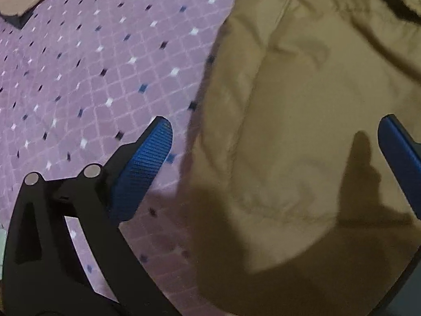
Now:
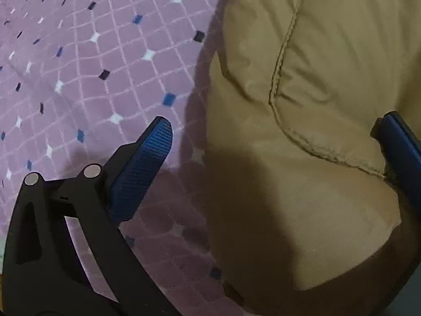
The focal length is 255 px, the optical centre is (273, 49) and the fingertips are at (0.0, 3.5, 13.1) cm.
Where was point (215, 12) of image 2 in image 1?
[202, 84]
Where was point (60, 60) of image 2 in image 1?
[81, 120]
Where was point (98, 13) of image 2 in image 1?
[109, 80]
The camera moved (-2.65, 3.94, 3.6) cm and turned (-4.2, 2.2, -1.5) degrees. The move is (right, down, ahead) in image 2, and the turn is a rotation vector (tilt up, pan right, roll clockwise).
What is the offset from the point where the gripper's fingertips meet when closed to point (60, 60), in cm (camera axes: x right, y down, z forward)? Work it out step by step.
In image 1: (81, 120)
Lens distortion: too large to triangulate
Depth ~ 13.8 cm
Right of the camera ~ -15.8 cm
Down from the camera ~ 0.8 cm
Offset = (right, down, depth) - fingertips = (-15.8, 0.8, 13.8) - (0.0, 3.5, 13.1) = (-15.8, -2.7, 0.7) cm
Between the fingers? no
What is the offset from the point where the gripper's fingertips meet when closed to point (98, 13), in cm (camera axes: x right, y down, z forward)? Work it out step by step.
In image 1: (109, 80)
Lens distortion: too large to triangulate
Depth ~ 16.7 cm
Right of the camera ~ -14.0 cm
Down from the camera ~ -2.9 cm
Offset = (right, down, depth) - fingertips = (-14.0, -2.9, 16.7) - (0.0, 3.5, 13.1) = (-14.0, -6.4, 3.6) cm
Between the fingers? no
